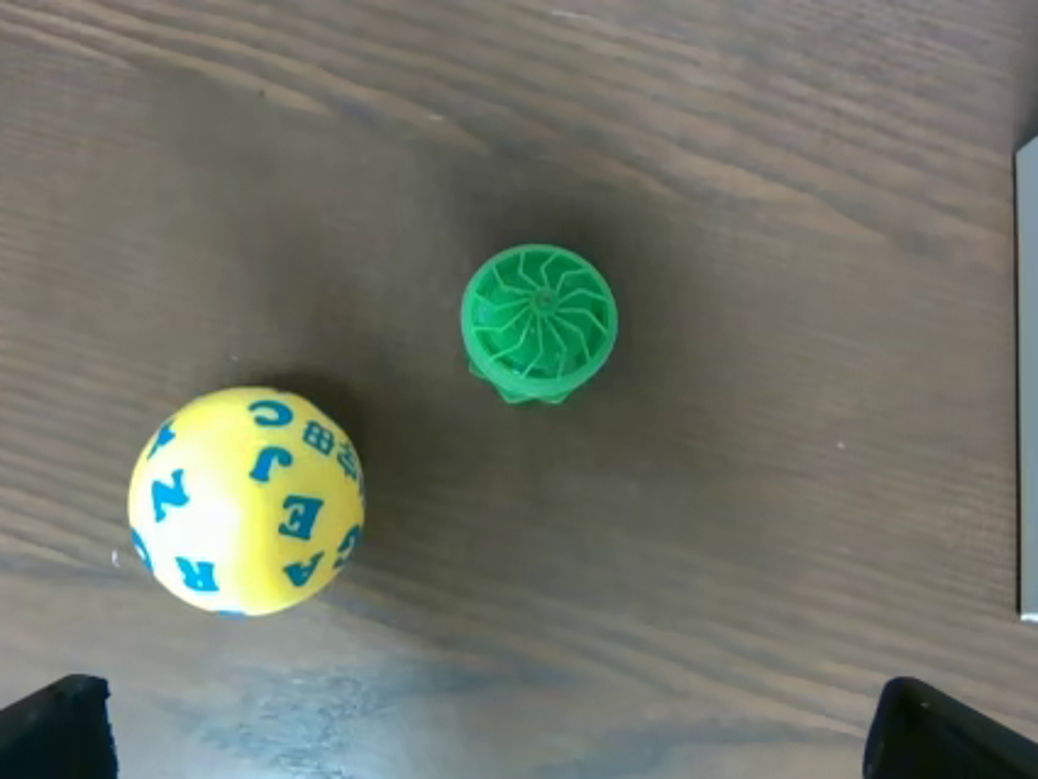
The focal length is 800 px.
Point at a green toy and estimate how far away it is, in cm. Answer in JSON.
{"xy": [540, 328], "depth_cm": 25.6}
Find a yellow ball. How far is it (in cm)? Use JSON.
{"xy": [247, 477], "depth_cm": 20.4}
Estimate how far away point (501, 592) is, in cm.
26.6
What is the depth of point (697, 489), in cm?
27.9
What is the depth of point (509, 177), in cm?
29.9
